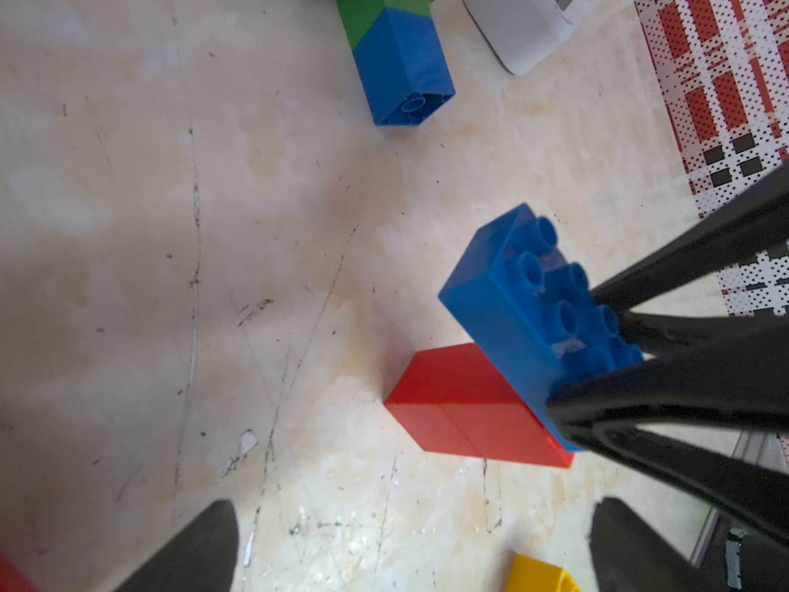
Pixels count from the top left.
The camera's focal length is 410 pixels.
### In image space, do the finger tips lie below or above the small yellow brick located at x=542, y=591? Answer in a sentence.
The finger tips appear above the small yellow brick located at x=542, y=591 in the photo.

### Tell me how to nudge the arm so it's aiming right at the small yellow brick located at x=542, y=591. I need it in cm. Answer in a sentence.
For a straight-on approach to the small yellow brick located at x=542, y=591, shift the end effector 6.1 cm right and 11.9 cm down.

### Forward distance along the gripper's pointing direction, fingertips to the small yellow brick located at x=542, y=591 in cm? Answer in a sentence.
The fingertips would draw even with the small yellow brick located at x=542, y=591 after a forward move of 5.0 cm.

